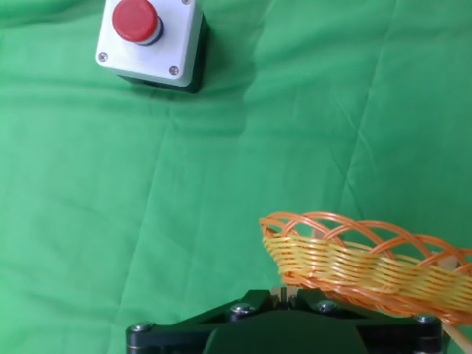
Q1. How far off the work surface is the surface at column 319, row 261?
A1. 13.0 centimetres.

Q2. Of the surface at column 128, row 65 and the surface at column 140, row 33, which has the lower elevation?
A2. The surface at column 128, row 65.

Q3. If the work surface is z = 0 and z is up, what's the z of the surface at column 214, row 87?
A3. 0.0 centimetres.

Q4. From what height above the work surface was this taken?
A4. 42.8 centimetres.

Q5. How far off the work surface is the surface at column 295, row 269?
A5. 11.4 centimetres.

